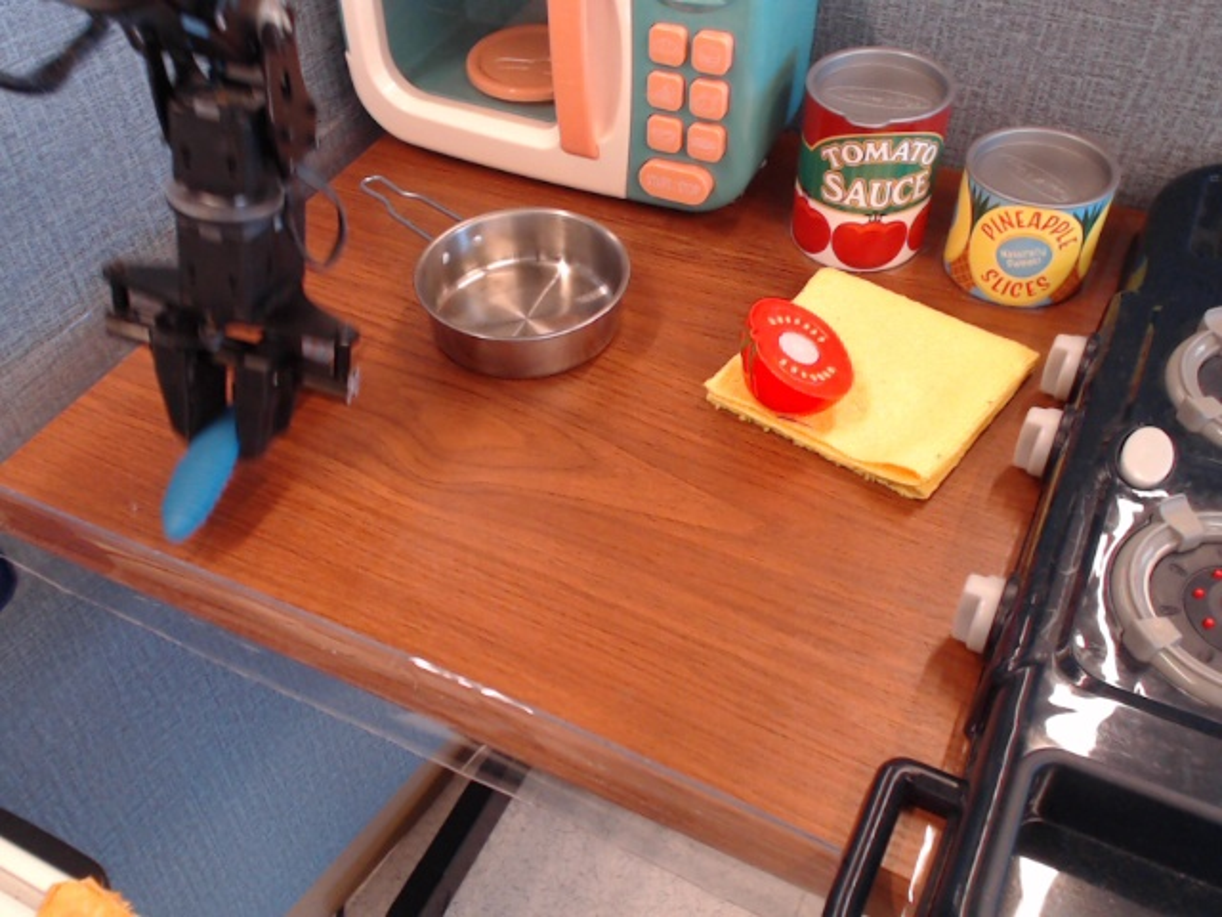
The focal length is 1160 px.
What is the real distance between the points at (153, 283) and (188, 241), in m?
0.033
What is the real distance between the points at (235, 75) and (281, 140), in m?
0.036
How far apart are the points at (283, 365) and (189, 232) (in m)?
0.060
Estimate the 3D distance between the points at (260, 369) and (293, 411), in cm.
4.2
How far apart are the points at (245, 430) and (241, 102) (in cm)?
12.9
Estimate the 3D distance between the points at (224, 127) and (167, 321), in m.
0.092
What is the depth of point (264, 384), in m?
0.440
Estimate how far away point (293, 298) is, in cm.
44.6
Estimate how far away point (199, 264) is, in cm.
42.0
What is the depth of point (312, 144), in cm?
42.4
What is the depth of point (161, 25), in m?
0.378
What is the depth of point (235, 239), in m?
0.409
